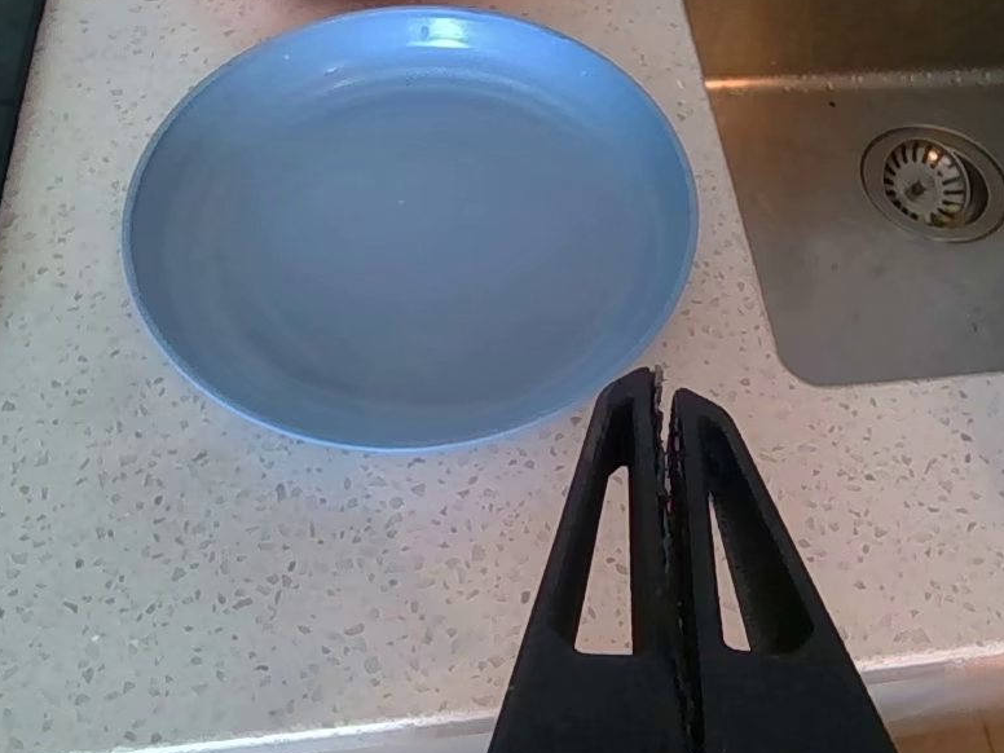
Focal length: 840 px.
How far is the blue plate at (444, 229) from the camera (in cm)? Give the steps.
True span ≈ 19.2 cm
Edges: (122, 229), (696, 229)
Apparent span = 696 - 122 = 574 px
Distance from the camera = focal length * true span / apparent span = 840 * 19.2 / 574 = 28.1 cm
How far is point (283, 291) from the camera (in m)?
0.288
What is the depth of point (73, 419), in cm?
26.3
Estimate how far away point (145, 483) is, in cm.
25.7
